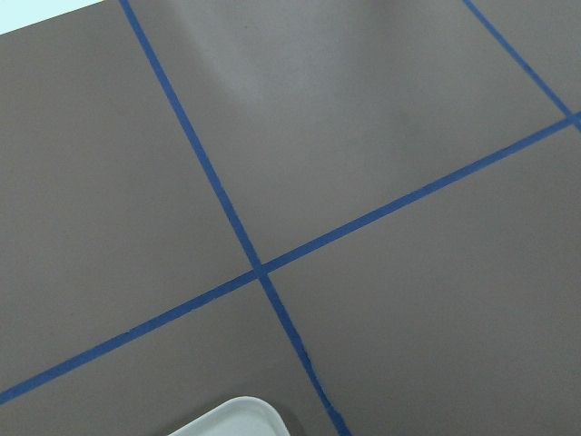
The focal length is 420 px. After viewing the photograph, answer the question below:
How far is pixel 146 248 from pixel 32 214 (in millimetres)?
123

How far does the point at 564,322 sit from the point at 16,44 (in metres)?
0.67

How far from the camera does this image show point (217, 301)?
15.68 inches

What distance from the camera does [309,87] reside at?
0.49 m

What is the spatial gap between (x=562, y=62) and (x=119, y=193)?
21.23 inches

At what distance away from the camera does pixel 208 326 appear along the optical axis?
39.0 centimetres

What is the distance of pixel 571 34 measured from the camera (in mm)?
529

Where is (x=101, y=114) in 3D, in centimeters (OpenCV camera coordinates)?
(-20.9, -11.6, 46.6)

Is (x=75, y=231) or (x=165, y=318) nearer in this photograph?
(x=165, y=318)

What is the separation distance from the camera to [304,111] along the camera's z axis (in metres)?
0.47

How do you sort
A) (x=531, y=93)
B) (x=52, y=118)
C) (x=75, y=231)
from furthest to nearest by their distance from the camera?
(x=531, y=93) > (x=52, y=118) > (x=75, y=231)

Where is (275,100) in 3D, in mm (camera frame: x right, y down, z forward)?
(-18, -136, 480)

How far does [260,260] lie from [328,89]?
0.22 meters

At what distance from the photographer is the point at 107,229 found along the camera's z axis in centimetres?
42.0

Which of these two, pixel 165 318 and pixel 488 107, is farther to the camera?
pixel 488 107

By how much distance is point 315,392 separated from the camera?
1.224 feet

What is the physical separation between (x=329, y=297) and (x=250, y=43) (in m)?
0.32

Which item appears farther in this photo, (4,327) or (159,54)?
(159,54)

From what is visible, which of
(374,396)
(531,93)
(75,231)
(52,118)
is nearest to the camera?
(374,396)

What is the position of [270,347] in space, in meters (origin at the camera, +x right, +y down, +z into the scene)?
(-0.019, 0.116, 0.385)

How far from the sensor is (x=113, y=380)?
1.218ft

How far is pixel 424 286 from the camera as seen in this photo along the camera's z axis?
409 mm

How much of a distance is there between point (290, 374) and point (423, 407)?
12.0 centimetres
